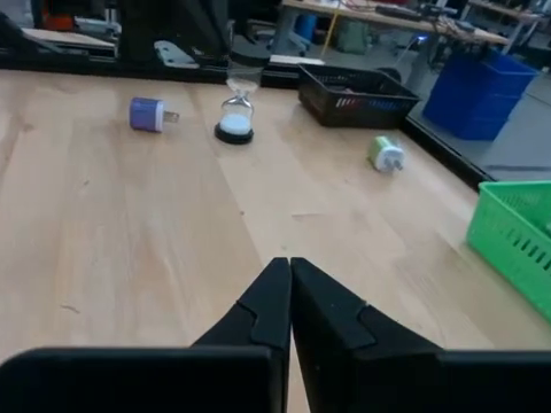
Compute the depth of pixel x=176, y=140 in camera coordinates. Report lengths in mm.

396 mm

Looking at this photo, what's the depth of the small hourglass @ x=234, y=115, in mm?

414 mm

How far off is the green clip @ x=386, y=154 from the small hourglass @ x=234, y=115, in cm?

17.7 cm

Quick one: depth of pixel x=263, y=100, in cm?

54.3 cm

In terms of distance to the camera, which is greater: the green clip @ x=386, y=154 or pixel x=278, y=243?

The green clip @ x=386, y=154

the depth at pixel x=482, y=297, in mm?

307 mm

